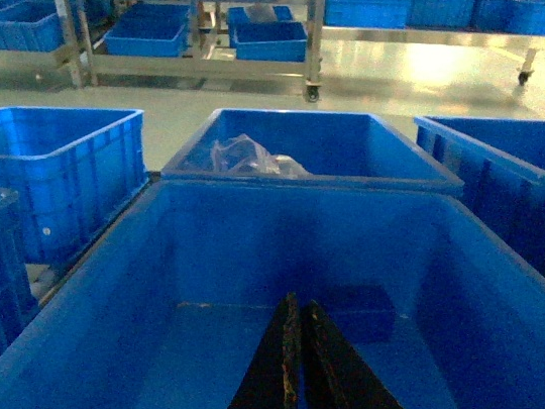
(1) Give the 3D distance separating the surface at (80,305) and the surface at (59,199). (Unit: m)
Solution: Approximately 0.358 m.
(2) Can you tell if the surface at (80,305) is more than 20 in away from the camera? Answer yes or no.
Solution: No.
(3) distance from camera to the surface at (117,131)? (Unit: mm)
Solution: Approximately 751 mm.
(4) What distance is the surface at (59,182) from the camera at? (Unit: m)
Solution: Approximately 0.551 m.
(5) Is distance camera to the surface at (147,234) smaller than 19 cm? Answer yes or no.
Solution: No.
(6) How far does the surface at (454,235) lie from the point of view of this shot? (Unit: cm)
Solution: Approximately 40.0 cm.
